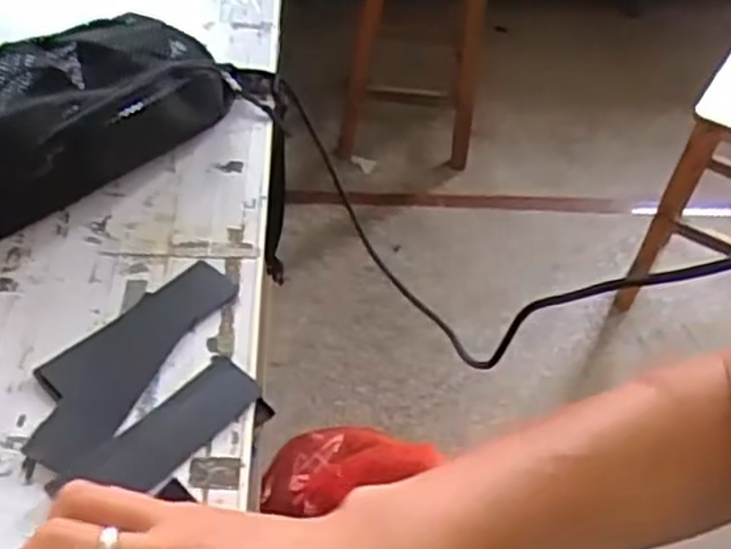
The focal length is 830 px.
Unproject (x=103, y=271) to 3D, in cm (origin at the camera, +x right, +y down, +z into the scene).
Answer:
(-20.3, -0.2, 62.9)

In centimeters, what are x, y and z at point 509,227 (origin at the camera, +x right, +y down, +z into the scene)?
(31.0, -10.2, 183.2)

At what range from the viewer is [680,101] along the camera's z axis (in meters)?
2.327

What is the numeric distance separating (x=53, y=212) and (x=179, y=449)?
250 millimetres

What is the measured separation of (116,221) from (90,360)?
141 mm

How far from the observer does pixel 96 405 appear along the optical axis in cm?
55.2

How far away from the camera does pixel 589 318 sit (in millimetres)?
1649

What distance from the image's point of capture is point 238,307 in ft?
2.032

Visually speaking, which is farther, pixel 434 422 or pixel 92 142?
pixel 434 422

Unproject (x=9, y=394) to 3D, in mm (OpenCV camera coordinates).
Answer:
(-242, 82, 550)

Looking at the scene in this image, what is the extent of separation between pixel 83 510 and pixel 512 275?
1.533 m

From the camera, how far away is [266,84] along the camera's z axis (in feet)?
2.580

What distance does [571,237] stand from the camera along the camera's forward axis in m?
1.837

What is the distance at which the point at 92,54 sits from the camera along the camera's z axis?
0.690 meters

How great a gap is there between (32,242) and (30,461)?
0.203 m

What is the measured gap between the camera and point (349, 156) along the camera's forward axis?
74.30 inches

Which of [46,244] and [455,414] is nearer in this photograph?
[46,244]

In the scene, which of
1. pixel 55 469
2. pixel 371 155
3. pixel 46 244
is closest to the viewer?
pixel 55 469

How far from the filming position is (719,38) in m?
2.340

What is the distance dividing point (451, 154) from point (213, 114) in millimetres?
1282

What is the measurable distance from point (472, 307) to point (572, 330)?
0.203 m

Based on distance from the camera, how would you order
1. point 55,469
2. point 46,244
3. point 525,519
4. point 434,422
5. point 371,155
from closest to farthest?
1. point 525,519
2. point 55,469
3. point 46,244
4. point 434,422
5. point 371,155
